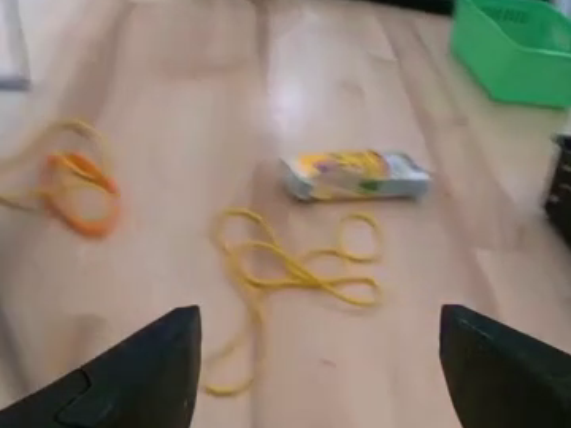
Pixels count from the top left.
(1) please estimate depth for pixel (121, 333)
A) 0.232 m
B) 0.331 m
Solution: A
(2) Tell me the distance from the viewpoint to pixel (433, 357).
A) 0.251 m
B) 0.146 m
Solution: A
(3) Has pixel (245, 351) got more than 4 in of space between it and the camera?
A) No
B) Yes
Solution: B
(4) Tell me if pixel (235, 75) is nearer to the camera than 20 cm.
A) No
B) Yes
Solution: A
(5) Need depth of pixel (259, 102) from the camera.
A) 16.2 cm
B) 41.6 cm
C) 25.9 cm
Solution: B
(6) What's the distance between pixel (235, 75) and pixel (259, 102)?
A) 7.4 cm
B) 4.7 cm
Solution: B
